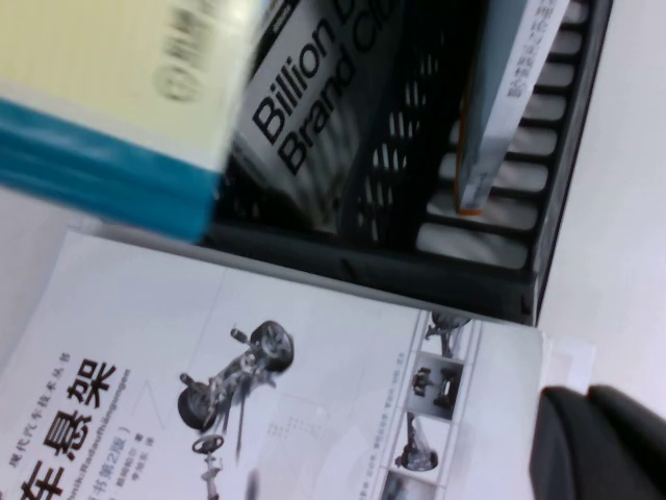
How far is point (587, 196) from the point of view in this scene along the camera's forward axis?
35.1 cm

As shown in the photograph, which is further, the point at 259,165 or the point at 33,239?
the point at 33,239

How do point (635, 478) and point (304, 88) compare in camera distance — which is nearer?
point (635, 478)

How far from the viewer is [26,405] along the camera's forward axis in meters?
0.324

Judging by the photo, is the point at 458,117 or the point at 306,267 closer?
the point at 306,267

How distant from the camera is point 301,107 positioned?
0.323 m

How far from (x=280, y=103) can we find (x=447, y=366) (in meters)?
0.148

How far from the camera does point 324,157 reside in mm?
351

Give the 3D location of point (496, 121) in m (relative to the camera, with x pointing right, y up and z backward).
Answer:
(0.071, 0.061, -0.272)

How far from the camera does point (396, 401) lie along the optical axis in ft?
0.897

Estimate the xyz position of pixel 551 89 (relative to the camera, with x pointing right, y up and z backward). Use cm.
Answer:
(12.3, 9.8, -35.5)

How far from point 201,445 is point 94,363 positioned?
7.6cm

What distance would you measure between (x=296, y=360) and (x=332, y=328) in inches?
0.90

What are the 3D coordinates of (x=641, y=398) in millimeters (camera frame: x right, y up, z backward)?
(149, -65, -306)

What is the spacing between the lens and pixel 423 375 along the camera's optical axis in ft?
0.898

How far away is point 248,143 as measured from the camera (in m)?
0.291

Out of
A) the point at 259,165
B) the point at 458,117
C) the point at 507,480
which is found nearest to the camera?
the point at 507,480

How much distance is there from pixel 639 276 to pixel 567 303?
1.49 inches

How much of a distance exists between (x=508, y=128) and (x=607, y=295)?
0.112 m

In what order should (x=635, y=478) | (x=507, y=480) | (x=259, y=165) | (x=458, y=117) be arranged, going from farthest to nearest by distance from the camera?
1. (x=458, y=117)
2. (x=259, y=165)
3. (x=507, y=480)
4. (x=635, y=478)

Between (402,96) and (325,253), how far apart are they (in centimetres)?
8.8

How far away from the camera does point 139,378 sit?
31.3 centimetres

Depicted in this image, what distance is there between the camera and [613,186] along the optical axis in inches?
13.74
